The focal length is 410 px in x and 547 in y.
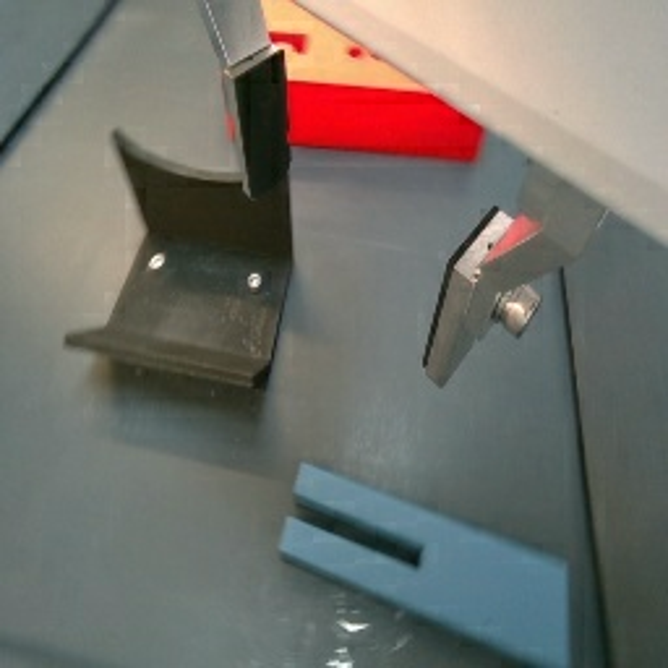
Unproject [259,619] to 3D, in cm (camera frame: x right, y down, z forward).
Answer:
(-3.6, 11.5, 21.7)

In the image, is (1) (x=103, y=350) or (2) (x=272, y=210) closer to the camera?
(1) (x=103, y=350)

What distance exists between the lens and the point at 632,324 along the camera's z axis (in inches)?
10.08

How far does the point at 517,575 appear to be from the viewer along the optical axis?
8.42 inches

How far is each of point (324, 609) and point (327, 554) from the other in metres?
0.024

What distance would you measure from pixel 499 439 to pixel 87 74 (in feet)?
1.550

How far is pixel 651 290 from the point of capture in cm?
25.5

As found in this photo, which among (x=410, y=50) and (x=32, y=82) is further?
(x=32, y=82)

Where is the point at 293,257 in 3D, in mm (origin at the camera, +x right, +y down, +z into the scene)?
(-26, -46, 323)

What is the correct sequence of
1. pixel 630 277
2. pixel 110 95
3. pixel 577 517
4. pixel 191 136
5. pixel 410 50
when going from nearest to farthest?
1. pixel 410 50
2. pixel 577 517
3. pixel 630 277
4. pixel 191 136
5. pixel 110 95

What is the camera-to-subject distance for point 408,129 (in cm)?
35.8

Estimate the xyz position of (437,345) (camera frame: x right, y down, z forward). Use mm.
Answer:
(35, 3, 130)

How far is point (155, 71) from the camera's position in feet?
1.400

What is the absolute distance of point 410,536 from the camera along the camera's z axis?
221 mm

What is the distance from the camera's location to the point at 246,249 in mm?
315

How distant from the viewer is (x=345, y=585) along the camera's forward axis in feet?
0.720

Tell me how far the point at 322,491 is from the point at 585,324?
202 millimetres

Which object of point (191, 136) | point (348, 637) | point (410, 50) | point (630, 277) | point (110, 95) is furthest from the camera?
point (110, 95)

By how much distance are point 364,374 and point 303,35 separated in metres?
0.247

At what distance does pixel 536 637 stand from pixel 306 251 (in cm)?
23.8

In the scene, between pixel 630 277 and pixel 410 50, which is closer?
pixel 410 50

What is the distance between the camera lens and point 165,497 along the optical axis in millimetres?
243

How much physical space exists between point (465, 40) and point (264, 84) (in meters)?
0.102
